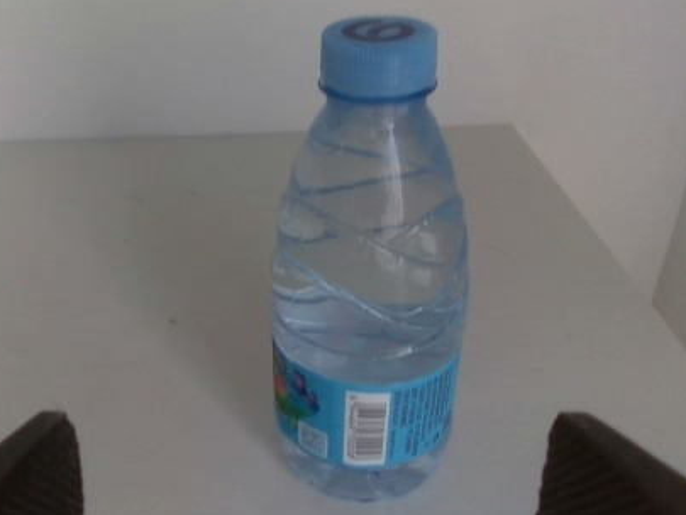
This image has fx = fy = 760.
The camera is separated from the surface at (397, 70) by 19.3 cm.
The camera is separated from the surface at (620, 297) by 39.8 cm.
The camera is separated from the surface at (177, 400) by 31.8 cm.
The camera is separated from the surface at (127, 195) by 47.4 cm.
The camera is separated from the surface at (180, 121) by 54.7 cm.
The camera is separated from the surface at (248, 471) by 28.7 cm.
